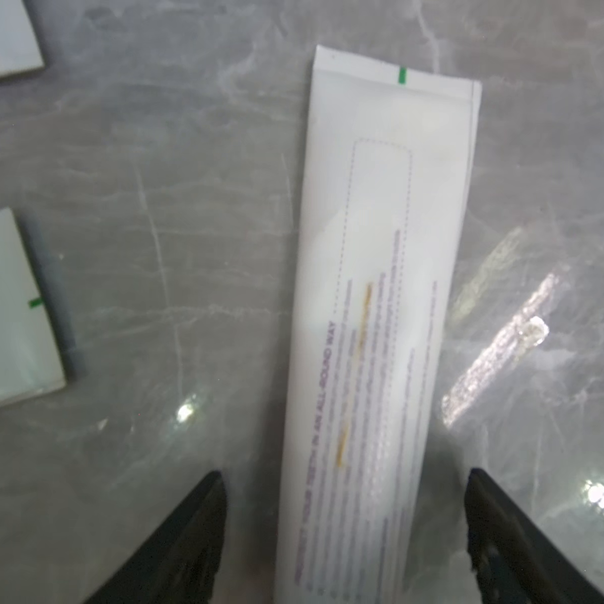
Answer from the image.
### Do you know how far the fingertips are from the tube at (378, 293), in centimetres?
5.2

